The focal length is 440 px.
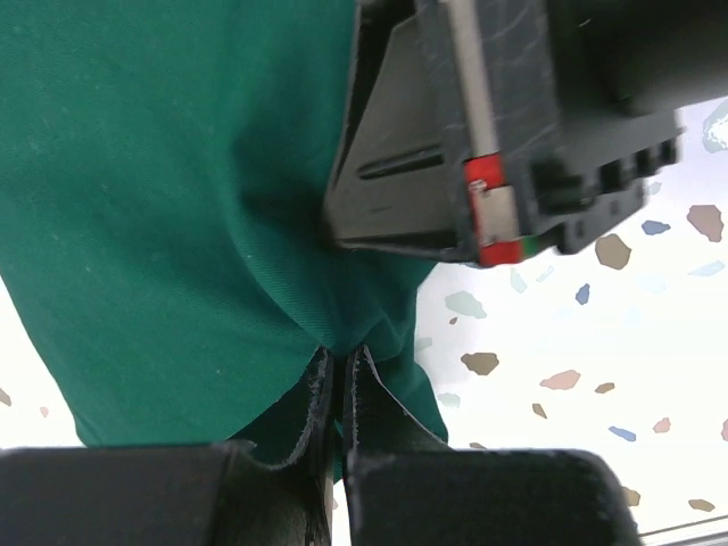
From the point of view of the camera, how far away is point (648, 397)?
0.232 meters

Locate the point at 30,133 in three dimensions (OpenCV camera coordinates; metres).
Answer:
(-0.147, -0.062, 0.189)

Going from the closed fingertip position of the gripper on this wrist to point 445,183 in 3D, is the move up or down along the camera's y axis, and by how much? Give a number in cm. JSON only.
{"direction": "up", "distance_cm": 4.8}

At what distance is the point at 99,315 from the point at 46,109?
0.093m

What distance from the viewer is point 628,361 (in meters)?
0.227

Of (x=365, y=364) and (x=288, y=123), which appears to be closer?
(x=365, y=364)

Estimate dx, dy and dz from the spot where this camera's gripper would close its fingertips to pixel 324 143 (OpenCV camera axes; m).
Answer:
(-0.010, -0.075, 0.021)

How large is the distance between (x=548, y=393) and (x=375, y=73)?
0.641 feet

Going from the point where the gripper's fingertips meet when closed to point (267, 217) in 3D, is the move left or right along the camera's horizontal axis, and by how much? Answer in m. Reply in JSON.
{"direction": "left", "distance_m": 0.030}

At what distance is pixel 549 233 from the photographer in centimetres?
8.1

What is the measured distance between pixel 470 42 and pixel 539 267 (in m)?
0.165

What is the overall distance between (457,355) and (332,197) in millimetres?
132

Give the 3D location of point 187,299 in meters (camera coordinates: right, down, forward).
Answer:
(-0.082, 0.010, 0.197)

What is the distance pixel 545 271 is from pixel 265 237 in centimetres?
13.8

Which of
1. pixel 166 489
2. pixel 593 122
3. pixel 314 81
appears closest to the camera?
pixel 166 489

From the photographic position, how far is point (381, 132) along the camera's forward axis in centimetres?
12.5

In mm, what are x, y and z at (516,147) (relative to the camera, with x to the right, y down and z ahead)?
(23, -21, 70)

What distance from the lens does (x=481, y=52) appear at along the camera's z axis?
0.071m

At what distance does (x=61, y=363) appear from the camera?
225 millimetres

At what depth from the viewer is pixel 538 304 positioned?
0.739 ft

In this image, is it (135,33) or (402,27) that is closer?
(402,27)

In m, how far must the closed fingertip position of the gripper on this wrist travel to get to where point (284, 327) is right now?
0.054

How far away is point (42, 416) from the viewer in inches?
12.52

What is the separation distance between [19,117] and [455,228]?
0.195 metres

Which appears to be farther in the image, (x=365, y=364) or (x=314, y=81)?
(x=314, y=81)

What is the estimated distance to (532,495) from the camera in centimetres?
3.2

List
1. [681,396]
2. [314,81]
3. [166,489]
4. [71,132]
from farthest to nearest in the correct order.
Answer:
[681,396], [71,132], [314,81], [166,489]
